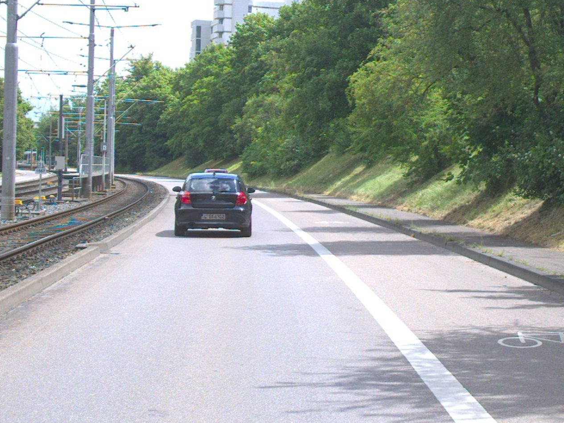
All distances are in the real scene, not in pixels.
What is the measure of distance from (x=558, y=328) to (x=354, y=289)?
205 inches

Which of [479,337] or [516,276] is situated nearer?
[479,337]

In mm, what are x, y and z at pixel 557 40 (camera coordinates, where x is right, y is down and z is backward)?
(5342, -3276, -29590)

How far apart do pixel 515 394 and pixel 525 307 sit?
6680 mm

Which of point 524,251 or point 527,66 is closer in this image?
point 524,251

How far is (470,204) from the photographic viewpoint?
42634 millimetres

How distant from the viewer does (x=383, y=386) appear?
36.2 ft

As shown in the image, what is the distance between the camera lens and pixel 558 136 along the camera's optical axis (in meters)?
29.2

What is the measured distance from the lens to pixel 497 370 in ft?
38.8

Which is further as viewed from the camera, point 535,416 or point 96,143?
point 96,143

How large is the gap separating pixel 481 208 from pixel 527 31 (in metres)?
10.1

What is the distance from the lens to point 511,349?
13259mm

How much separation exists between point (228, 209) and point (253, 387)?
21923 mm

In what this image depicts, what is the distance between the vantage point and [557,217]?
30681mm

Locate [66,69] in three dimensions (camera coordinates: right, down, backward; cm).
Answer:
(-1016, -663, -7216)

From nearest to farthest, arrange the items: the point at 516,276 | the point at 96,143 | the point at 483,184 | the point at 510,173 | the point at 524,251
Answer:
the point at 516,276 < the point at 524,251 < the point at 510,173 < the point at 483,184 < the point at 96,143

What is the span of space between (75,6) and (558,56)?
52.5 ft

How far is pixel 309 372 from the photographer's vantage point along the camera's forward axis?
11863mm

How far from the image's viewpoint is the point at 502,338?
14.1m

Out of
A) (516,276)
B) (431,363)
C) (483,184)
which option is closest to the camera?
(431,363)

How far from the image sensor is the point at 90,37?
72192 mm

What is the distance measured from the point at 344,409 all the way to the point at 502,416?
40.4 inches

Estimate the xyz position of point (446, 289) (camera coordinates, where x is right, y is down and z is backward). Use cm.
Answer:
(210, 100, -1957)
